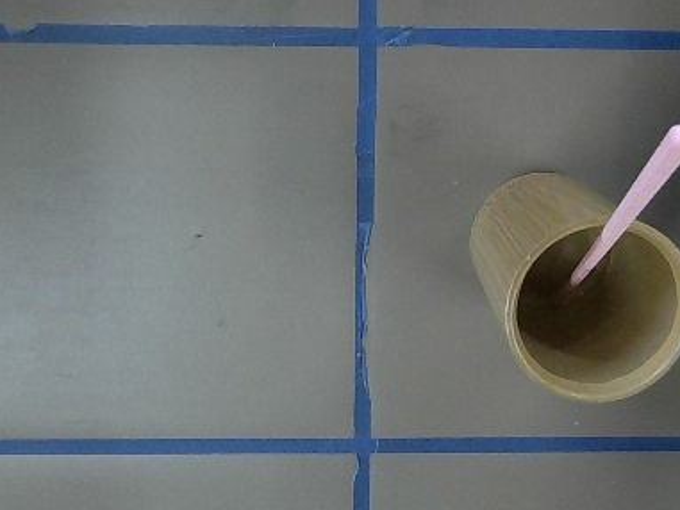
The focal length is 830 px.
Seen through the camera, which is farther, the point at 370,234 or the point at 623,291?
the point at 370,234

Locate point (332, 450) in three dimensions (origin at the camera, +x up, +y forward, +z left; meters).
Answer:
(-0.117, 0.500, 0.004)

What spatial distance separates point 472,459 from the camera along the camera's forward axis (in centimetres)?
49.9

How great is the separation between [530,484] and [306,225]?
0.21m

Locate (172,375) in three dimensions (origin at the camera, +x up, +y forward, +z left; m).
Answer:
(-0.070, 0.492, 0.097)

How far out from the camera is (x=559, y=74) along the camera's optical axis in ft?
1.44

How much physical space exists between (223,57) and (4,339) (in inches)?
8.09

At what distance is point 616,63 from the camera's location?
43.8 cm

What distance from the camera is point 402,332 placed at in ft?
1.57

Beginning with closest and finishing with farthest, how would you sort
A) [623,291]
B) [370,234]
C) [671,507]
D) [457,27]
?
[623,291]
[457,27]
[370,234]
[671,507]

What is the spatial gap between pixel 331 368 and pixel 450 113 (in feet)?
0.53

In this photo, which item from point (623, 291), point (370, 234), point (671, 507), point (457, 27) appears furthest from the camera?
point (671, 507)

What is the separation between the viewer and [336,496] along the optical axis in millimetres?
508

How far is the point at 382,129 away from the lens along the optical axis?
451 mm

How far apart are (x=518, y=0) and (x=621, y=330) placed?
0.594 feet

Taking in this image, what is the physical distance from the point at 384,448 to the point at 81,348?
0.610 feet

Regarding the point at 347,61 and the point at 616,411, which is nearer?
the point at 347,61

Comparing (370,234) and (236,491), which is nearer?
(370,234)

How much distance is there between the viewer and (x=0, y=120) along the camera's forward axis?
459 mm

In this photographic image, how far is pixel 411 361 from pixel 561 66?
186 mm

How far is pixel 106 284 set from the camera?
0.48m

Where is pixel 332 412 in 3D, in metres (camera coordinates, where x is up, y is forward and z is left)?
(-0.094, 0.494, 0.004)

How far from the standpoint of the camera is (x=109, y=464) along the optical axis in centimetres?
50.7
